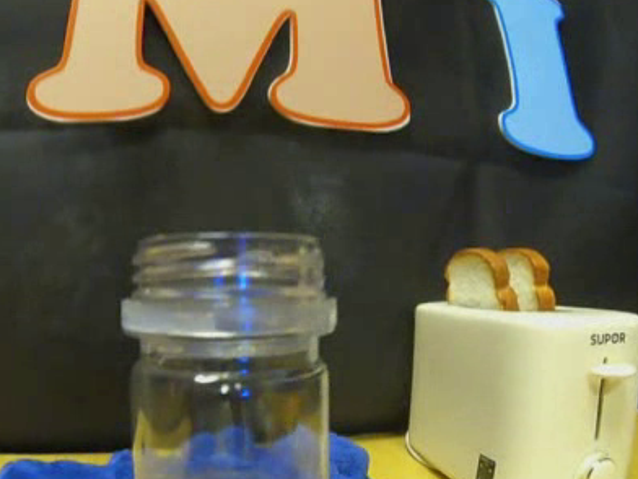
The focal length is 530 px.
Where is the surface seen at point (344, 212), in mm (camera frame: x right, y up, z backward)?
(22, 27, -457)

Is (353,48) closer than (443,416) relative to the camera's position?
No

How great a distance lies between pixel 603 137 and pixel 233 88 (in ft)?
1.45

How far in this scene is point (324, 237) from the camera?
451 mm

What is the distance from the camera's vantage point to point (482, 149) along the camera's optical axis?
50.8 centimetres

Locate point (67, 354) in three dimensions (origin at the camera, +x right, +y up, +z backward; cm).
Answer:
(-20.7, -10.2, -38.2)

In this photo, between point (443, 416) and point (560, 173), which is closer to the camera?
point (443, 416)

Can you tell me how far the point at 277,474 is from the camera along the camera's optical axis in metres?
0.09

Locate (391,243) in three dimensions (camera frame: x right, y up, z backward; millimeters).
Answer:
(66, -3, -471)

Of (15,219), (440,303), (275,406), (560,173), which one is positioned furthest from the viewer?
(560,173)

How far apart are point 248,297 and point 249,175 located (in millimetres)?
352

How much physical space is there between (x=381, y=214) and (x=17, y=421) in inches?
15.33

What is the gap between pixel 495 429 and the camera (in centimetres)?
30.7

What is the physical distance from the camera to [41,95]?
37.4 centimetres

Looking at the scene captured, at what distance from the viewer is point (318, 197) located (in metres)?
0.45

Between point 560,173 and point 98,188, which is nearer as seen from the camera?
point 98,188

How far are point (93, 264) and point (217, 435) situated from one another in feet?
1.13

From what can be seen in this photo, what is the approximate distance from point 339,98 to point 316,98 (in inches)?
0.84

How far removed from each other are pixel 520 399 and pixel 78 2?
49.0cm

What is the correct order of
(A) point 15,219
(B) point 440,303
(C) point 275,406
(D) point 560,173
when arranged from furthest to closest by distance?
(D) point 560,173
(B) point 440,303
(A) point 15,219
(C) point 275,406

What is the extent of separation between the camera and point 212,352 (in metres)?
0.09

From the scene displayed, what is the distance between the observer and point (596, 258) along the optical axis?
0.56 meters

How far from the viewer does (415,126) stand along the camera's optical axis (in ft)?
1.59
